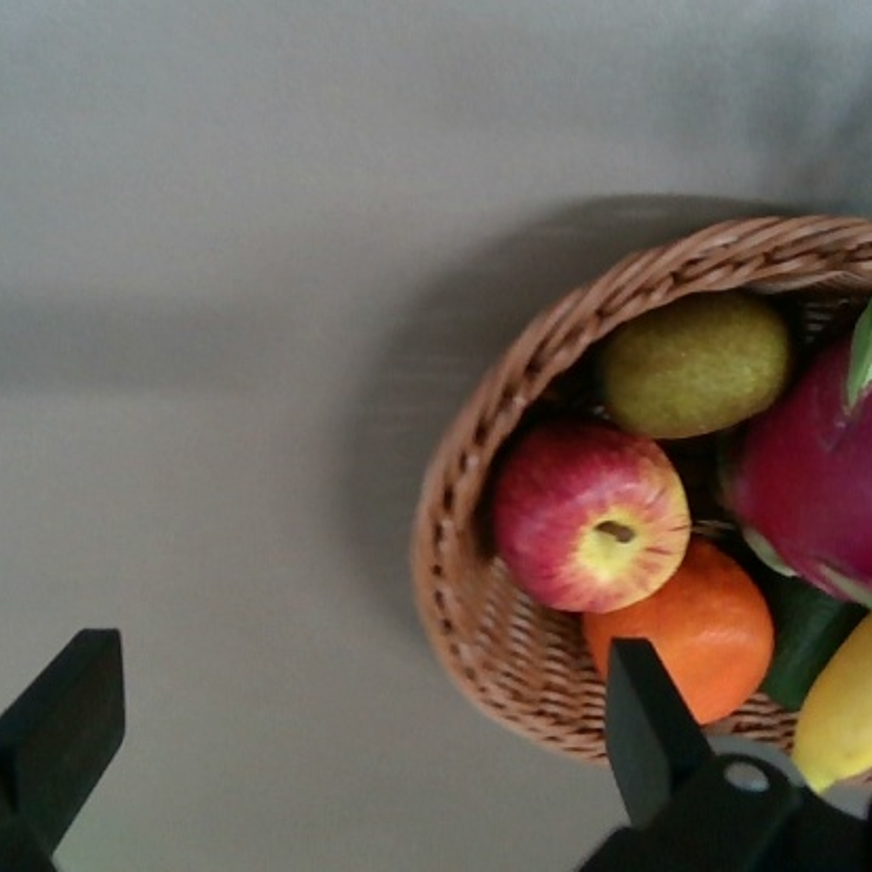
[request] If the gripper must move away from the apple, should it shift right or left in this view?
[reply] Left
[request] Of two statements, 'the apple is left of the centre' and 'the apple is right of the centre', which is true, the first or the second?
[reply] The second
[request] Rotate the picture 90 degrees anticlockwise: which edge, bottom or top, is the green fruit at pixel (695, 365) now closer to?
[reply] Top
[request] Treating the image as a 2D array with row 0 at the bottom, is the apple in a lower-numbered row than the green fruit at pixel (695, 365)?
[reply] Yes
